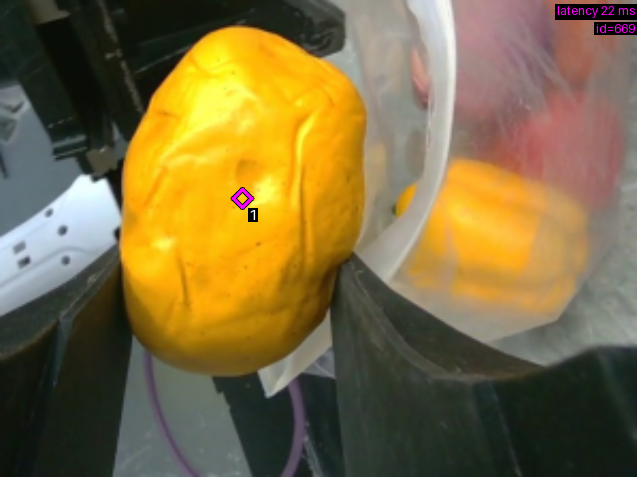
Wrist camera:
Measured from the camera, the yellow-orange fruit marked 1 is 11.3 cm away.
